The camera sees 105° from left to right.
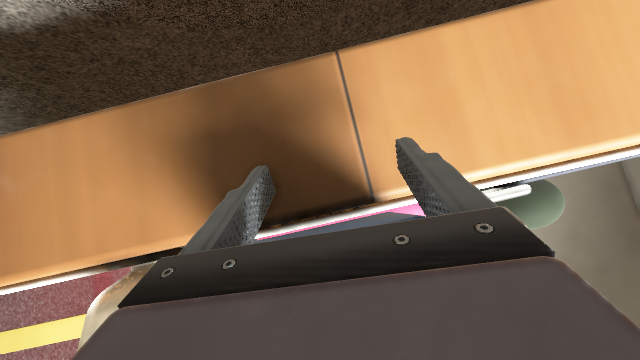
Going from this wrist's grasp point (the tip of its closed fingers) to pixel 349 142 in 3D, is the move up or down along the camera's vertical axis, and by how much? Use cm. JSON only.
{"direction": "up", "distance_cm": 2.4}

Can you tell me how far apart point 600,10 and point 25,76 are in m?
1.53

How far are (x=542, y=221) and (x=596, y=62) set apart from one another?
28.7cm

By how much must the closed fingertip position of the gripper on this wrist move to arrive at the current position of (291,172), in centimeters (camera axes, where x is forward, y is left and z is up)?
(3.5, 3.4, -0.3)

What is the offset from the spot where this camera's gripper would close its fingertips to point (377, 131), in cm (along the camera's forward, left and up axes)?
(3.4, -4.2, 3.3)

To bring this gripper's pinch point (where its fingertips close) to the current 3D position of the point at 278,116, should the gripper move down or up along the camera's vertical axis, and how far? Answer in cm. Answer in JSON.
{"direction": "up", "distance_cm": 4.9}

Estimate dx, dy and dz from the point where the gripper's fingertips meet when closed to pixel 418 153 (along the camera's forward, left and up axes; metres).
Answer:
(-0.045, -0.047, 0.005)

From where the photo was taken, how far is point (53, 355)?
1147mm

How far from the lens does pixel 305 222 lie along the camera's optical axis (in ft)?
0.84

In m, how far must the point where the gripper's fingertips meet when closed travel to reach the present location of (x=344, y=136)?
0.05

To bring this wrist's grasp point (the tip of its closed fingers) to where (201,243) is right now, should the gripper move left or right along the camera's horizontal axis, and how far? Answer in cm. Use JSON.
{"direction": "left", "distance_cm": 6.0}

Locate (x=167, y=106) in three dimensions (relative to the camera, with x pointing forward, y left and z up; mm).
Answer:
(236, 146, 70)

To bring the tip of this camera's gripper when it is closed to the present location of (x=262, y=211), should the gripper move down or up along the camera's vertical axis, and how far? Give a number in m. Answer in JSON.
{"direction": "down", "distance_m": 0.030}

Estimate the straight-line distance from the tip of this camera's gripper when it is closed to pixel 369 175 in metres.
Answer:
0.05

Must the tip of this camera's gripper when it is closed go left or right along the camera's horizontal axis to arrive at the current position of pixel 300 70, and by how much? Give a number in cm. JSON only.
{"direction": "left", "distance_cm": 2.7}

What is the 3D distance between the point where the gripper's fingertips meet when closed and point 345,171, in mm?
35

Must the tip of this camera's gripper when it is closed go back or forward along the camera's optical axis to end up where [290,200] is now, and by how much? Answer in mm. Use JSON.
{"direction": "forward", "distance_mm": 33}

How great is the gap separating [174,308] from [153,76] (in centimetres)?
130.9

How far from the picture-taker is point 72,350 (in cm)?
114.4

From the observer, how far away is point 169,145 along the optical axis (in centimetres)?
23.1
